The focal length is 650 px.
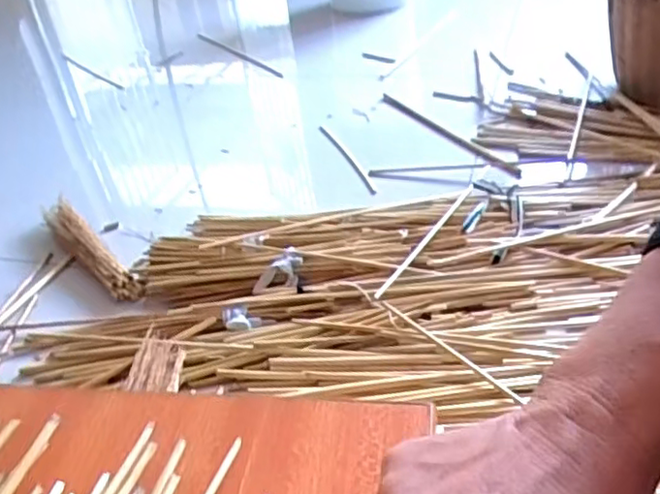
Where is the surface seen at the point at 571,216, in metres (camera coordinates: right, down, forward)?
(0.332, -0.042, 0.889)

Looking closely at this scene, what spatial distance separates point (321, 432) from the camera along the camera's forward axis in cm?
41.9

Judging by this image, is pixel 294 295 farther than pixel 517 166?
No

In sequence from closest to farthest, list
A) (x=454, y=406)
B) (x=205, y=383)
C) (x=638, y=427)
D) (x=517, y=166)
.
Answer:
(x=638, y=427) → (x=454, y=406) → (x=205, y=383) → (x=517, y=166)

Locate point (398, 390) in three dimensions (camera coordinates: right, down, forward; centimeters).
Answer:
(7.4, 15.6, 70.0)

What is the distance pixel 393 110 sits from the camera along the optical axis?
1.245 m

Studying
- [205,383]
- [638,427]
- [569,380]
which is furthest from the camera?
[205,383]

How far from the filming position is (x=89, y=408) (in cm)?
46.1

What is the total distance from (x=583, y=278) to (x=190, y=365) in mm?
496

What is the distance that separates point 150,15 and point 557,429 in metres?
2.585

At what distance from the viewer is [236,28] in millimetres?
2763

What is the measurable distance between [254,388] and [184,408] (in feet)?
0.957

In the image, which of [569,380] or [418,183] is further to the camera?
[418,183]

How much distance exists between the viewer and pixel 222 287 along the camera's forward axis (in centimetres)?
87.3

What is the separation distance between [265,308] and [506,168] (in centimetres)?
45.8

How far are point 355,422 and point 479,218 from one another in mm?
539

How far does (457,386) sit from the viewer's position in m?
0.690

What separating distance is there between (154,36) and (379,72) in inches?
60.17

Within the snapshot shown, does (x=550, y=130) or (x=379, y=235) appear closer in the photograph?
(x=379, y=235)

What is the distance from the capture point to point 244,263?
882 mm

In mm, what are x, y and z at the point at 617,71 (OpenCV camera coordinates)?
(553, -338, 1241)

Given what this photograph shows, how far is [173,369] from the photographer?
752 mm

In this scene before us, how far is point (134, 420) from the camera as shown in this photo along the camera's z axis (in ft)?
1.463
